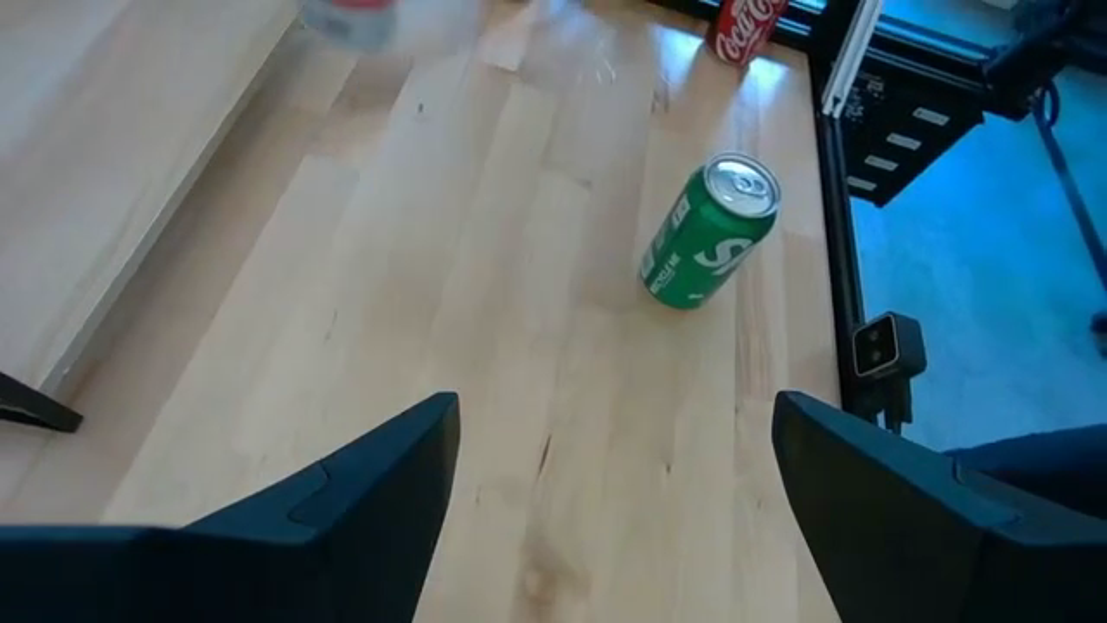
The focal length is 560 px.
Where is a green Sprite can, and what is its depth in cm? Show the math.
Position in the image: (710, 256)
Endpoints: (651, 293), (763, 166)
Size in the image = √((763 - 651)² + (293 - 166)²) = 169 px
Actual size ≈ 12.6 cm
Depth = focal length · actual size / size in the image = 560 · 12.6 / 169 = 41.8 cm
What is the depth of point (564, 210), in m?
0.48
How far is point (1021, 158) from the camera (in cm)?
230.3
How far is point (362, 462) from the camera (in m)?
0.07
